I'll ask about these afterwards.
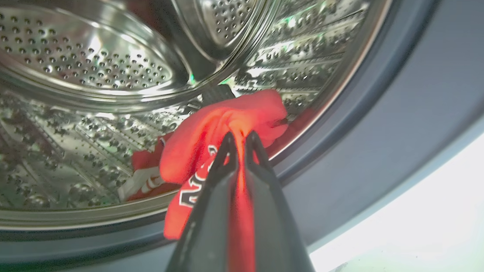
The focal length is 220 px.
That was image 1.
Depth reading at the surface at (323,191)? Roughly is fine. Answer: 18 cm.
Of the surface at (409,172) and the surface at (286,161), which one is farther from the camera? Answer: The surface at (286,161).
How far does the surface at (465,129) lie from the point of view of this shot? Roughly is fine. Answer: 12 cm.
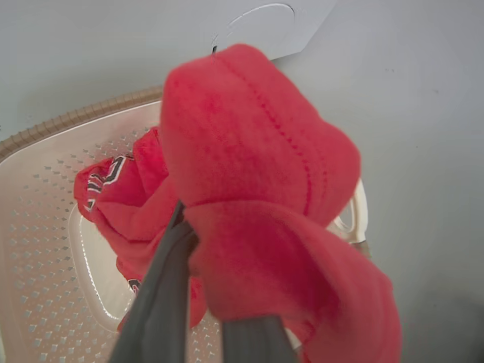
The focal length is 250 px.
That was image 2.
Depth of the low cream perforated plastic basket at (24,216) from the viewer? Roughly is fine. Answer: 22 cm.
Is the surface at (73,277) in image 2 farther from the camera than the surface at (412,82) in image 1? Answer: Yep.
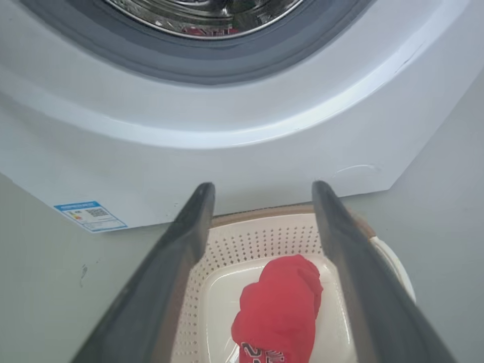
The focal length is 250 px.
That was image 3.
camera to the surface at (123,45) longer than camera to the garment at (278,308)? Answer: Nope.
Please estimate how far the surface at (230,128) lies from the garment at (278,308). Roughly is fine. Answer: 25 cm.
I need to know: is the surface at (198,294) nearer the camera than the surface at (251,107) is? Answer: Nope.
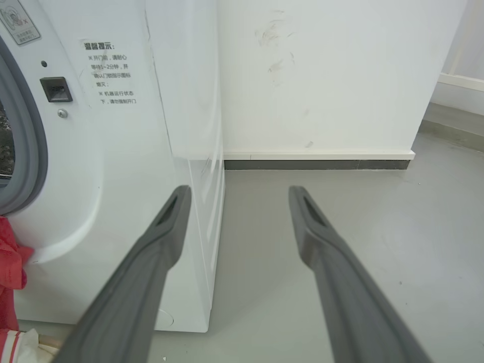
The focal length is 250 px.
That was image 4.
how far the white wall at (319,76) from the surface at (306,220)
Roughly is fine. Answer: 78 cm.
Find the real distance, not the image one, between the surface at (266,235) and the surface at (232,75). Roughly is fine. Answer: 49 cm.
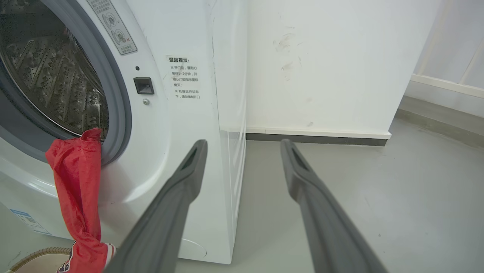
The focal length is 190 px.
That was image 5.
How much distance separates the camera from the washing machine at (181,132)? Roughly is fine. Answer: 25 cm.
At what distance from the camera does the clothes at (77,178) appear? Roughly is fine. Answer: 33 cm.
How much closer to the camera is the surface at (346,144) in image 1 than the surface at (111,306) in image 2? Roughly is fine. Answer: 11 cm.
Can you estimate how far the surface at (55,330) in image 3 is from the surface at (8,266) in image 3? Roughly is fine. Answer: 18 cm.
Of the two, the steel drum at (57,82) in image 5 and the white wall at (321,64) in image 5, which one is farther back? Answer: The white wall.
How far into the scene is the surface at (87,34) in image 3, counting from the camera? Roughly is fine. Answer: 23 cm.
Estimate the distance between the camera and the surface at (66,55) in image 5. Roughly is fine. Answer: 58 cm.
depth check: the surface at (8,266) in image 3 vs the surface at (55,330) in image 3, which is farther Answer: The surface at (8,266) in image 3.
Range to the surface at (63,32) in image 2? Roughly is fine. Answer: 18 cm.
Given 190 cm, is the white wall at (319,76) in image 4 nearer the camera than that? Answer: Yep.
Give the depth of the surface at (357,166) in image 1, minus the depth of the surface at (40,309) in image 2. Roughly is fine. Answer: -5 cm.
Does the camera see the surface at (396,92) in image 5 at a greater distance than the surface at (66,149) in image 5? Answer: Yep.
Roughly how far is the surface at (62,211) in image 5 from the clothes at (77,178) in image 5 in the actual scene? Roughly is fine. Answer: 6 cm.
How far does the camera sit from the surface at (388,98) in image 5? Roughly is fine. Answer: 79 cm.
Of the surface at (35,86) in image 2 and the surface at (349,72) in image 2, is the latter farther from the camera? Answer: Yep.
